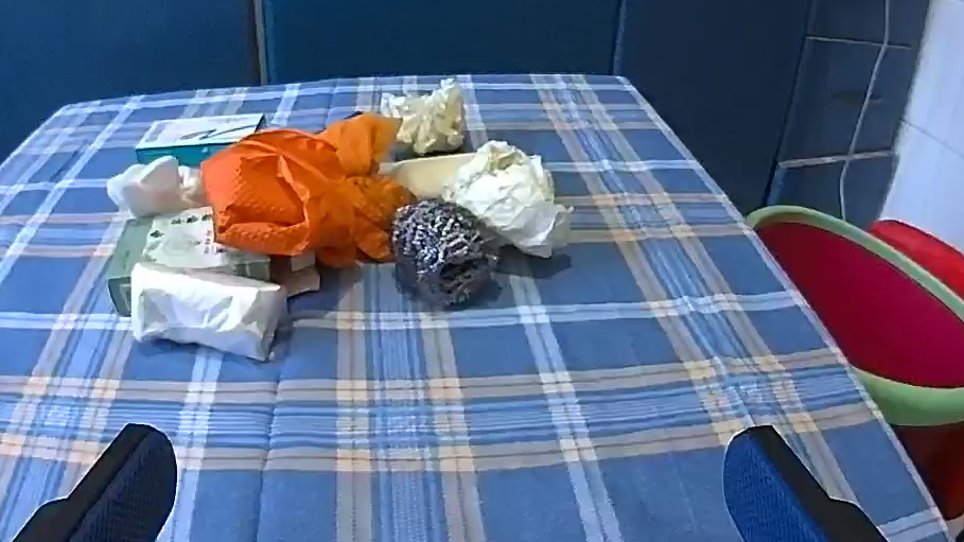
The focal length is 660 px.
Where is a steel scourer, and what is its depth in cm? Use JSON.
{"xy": [445, 250], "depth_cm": 30.3}
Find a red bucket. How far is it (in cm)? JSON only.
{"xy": [896, 322], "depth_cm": 49.9}
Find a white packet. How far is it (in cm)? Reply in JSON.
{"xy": [207, 314], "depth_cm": 27.6}
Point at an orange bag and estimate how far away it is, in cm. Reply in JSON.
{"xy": [302, 195], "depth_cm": 28.6}
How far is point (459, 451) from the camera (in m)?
0.25
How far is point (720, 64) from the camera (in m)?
0.93
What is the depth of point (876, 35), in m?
1.01
